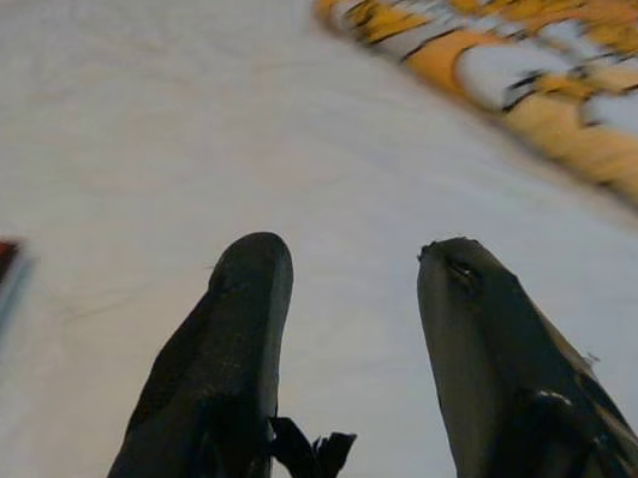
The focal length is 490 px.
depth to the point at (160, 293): 14.4 in
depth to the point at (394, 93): 24.0 in
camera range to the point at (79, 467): 10.7 in
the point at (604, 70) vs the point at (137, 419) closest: the point at (137, 419)
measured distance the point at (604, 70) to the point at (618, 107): 3.9 in
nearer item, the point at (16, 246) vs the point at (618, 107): the point at (16, 246)
